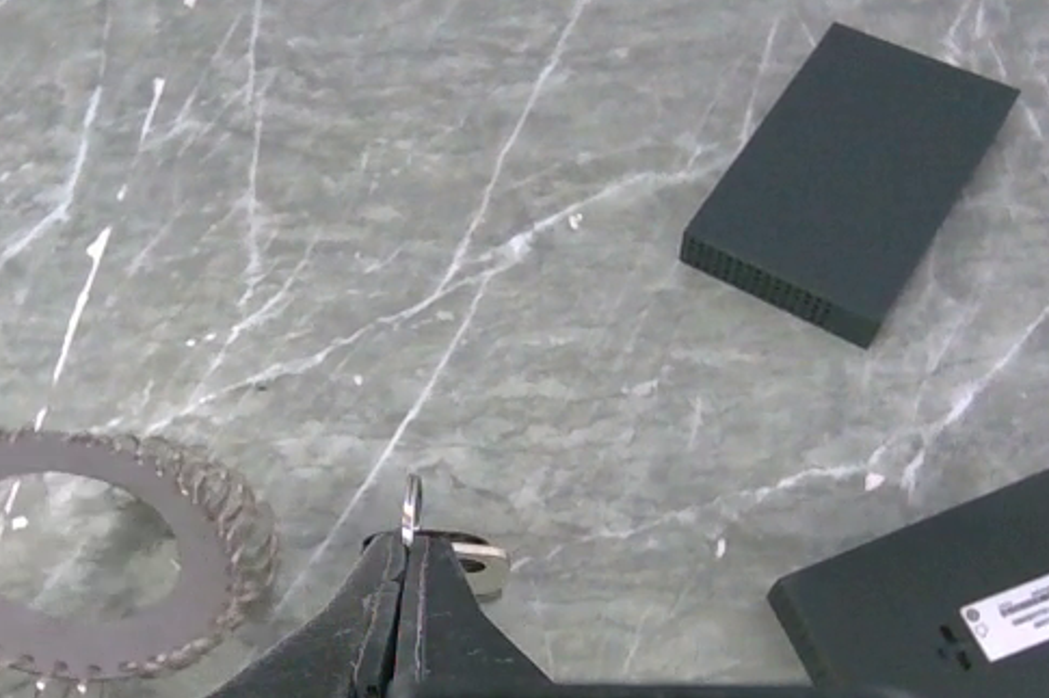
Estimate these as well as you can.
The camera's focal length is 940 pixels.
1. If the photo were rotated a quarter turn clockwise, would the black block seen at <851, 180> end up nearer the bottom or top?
bottom
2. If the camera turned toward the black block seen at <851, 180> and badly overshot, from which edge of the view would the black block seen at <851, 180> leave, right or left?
left
